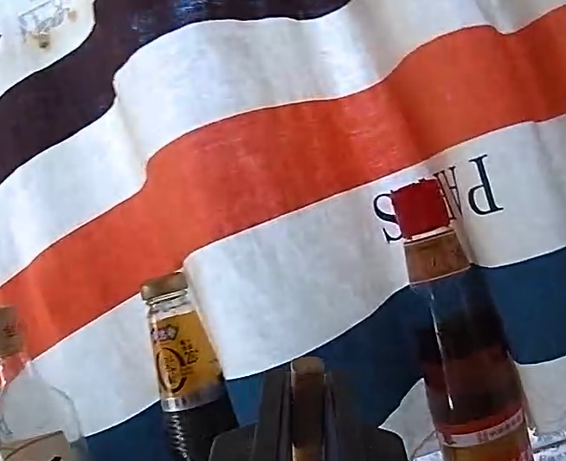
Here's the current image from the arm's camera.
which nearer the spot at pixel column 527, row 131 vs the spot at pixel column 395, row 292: the spot at pixel column 527, row 131
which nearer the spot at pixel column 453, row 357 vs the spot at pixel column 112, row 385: the spot at pixel column 453, row 357
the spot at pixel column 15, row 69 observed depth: 37.5 cm
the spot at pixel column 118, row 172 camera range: 37.9 cm
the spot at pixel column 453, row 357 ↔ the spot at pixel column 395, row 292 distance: 6.0 cm
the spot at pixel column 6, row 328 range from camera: 34.5 cm
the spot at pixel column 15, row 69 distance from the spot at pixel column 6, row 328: 20.2 cm
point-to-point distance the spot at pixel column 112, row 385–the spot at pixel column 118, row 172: 15.9 cm
